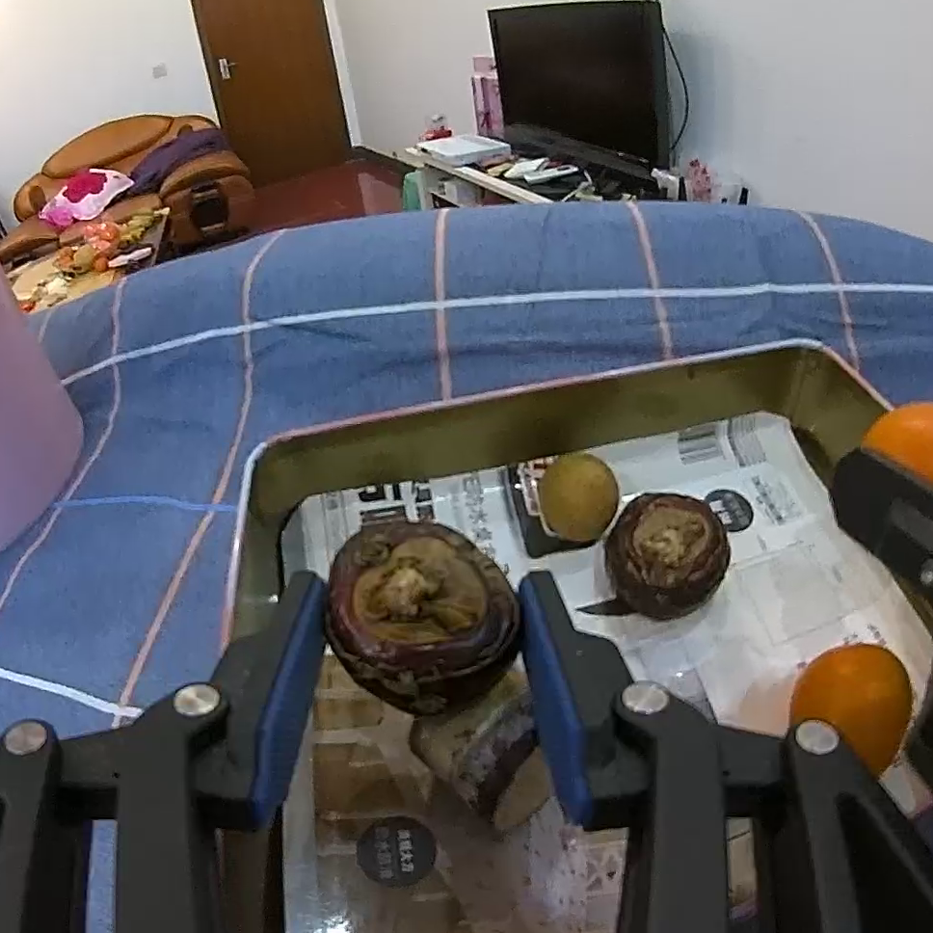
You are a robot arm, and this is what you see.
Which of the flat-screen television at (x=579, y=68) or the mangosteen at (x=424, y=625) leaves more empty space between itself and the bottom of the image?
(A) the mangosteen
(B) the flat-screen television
B

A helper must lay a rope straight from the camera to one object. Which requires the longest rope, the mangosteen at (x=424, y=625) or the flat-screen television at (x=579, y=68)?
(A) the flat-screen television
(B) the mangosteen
A

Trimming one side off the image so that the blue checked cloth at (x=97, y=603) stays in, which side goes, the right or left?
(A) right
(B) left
A

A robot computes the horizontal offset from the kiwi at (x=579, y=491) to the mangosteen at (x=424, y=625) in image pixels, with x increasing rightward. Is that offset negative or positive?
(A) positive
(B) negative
B

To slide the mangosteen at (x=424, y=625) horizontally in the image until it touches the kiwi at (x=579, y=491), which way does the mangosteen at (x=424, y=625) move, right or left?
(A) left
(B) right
B

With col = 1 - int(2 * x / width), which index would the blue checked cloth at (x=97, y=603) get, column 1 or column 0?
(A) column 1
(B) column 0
A

